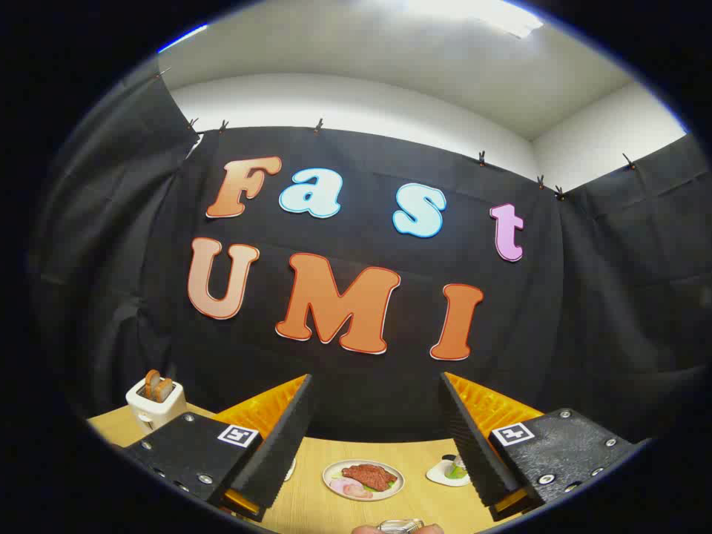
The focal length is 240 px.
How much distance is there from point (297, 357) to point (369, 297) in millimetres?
312

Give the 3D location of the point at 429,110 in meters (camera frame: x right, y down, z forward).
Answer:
(0.517, -1.399, 1.435)

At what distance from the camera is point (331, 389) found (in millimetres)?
661

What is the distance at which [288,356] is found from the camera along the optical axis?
0.69 m

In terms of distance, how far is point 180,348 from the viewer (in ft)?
2.26

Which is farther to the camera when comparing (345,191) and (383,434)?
(345,191)

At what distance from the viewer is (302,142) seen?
0.92 meters

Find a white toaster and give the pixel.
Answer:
(155,404)

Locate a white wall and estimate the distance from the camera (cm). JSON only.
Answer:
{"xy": [359, 100], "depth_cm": 139.0}

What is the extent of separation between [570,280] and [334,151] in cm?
118.6

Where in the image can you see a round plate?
(363, 479)

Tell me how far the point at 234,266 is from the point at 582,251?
1.39 meters

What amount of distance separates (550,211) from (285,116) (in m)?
1.48

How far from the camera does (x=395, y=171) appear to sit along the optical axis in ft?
2.88

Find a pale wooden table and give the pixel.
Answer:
(336,511)

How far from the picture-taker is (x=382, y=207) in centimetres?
82.6

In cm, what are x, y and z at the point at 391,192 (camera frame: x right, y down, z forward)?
(12.6, -31.4, 84.5)

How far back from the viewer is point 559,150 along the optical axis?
120.7cm

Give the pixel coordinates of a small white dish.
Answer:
[446,473]

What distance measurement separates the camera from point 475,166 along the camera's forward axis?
910 mm

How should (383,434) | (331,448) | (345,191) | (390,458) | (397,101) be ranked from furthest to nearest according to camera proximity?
1. (397,101)
2. (345,191)
3. (383,434)
4. (331,448)
5. (390,458)

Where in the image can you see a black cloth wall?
(603, 297)

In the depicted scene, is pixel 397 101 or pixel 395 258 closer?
pixel 395 258
